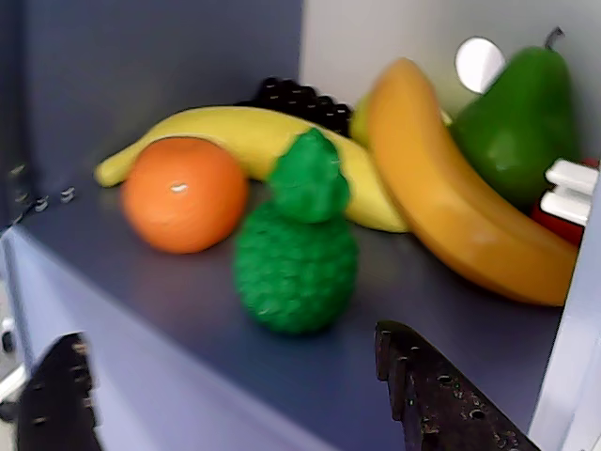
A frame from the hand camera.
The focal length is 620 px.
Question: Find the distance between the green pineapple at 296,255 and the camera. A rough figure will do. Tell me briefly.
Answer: 20 cm.

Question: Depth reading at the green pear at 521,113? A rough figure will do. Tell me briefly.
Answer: The camera is 29 cm from the green pear at 521,113.

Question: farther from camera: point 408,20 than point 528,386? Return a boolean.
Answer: true

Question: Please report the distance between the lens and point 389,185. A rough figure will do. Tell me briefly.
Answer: 27 cm, roughly.

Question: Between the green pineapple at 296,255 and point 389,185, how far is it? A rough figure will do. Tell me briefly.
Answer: That's roughly 8 cm.

